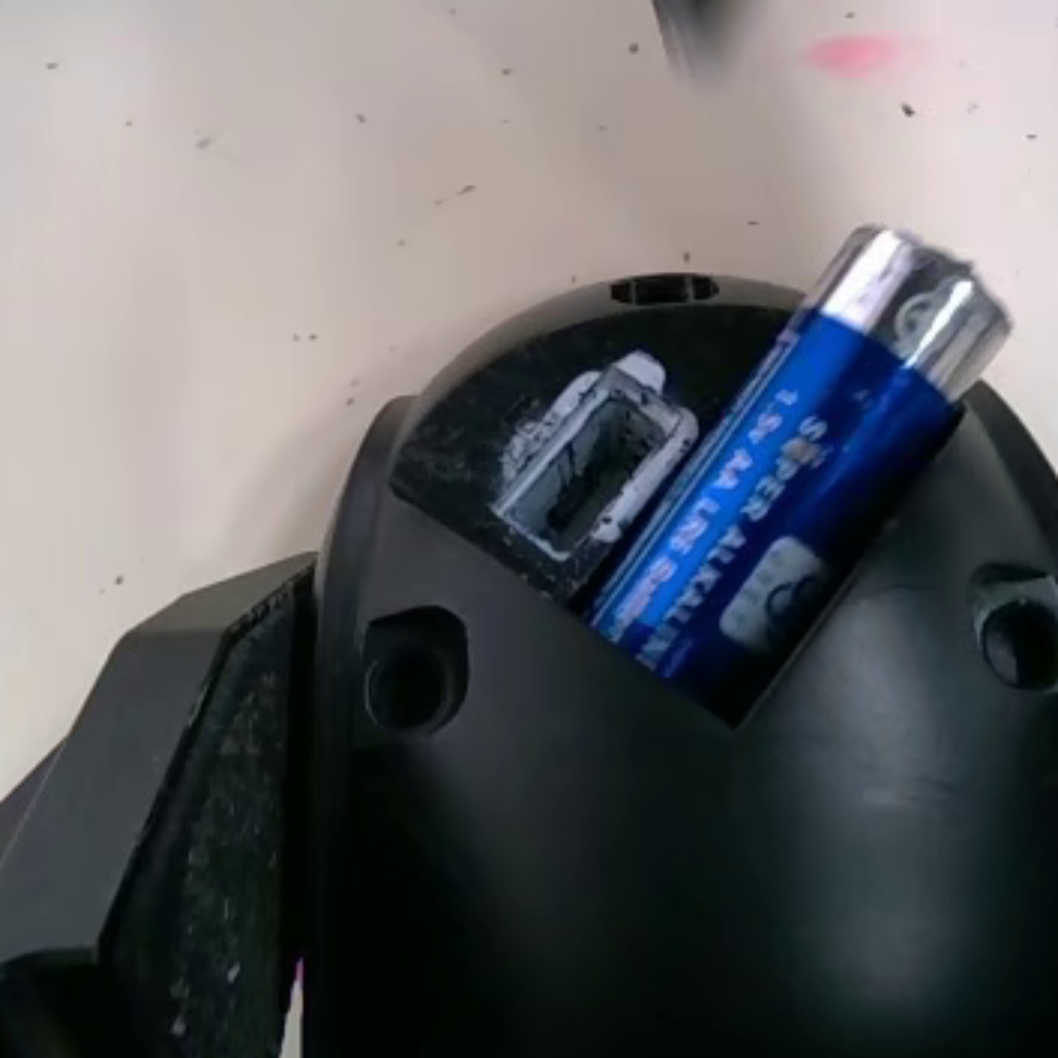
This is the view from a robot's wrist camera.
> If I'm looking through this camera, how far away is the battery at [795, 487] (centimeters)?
8
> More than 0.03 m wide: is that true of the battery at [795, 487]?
No.
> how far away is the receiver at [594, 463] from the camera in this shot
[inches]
3
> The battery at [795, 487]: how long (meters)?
0.04
